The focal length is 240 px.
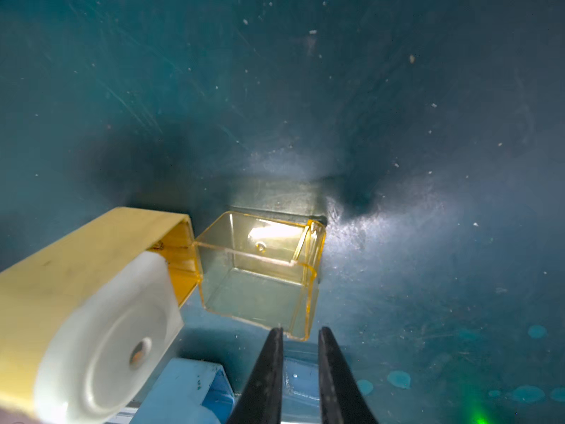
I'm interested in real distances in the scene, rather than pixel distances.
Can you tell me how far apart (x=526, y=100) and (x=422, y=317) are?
165 mm

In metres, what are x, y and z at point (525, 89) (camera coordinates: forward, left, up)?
(0.137, -0.147, 0.069)

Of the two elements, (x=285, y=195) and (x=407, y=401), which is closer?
(x=285, y=195)

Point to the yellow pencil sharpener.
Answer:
(59, 287)

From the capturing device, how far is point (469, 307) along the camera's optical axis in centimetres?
18.9

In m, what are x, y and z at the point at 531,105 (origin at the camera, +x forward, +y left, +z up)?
(0.138, -0.152, 0.061)

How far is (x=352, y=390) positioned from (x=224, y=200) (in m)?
0.168

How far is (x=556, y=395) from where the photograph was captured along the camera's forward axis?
0.194 m

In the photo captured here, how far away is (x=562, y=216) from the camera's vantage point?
15.1 cm

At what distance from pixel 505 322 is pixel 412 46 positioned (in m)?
0.209

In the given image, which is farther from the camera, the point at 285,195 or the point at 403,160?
the point at 285,195

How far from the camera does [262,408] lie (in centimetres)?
6.4

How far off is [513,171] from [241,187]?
19.3 centimetres

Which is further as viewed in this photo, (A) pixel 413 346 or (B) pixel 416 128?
(A) pixel 413 346

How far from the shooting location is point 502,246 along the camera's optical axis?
6.54 inches

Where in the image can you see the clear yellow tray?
(261, 280)

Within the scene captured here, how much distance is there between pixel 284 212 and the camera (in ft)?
0.651

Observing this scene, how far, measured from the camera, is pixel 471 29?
0.444 ft

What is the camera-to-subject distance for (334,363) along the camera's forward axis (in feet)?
0.254
